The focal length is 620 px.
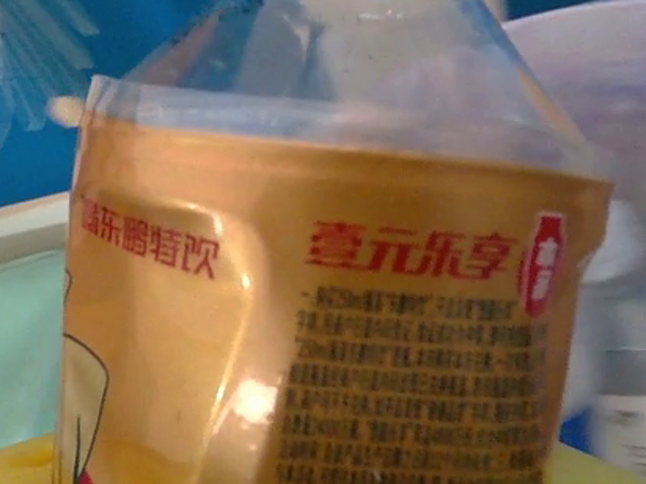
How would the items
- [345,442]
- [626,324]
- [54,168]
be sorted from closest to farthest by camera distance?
[345,442], [626,324], [54,168]

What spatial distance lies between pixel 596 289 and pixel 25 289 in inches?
21.11

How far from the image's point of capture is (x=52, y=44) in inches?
17.92

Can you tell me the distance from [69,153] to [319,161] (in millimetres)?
555

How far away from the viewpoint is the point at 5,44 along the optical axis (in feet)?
1.497

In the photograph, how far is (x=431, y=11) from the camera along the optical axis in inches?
3.01

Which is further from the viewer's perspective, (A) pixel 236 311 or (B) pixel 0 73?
(B) pixel 0 73

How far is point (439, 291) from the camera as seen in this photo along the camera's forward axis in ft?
0.183

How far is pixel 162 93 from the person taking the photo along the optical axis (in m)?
0.064

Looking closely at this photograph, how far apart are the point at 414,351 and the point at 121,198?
32 millimetres

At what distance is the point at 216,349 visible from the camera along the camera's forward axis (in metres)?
0.055

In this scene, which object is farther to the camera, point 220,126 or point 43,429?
point 43,429

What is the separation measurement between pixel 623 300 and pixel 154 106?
0.673 ft

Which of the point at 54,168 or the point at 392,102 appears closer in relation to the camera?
the point at 392,102

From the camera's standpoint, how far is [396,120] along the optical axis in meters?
0.061

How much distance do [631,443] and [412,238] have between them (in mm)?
204

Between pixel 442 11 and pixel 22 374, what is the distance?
0.548 meters

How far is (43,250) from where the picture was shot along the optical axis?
67.9cm

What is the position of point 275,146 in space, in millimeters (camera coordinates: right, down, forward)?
(-4, -9, 55)

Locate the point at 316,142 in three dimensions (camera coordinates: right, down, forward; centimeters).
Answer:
(-0.1, -0.9, 5.6)

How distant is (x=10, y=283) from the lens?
0.604 metres

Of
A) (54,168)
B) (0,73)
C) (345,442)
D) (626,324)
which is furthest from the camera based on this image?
(54,168)

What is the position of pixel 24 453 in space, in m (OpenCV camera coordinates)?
(-0.039, 0.028, 0.077)
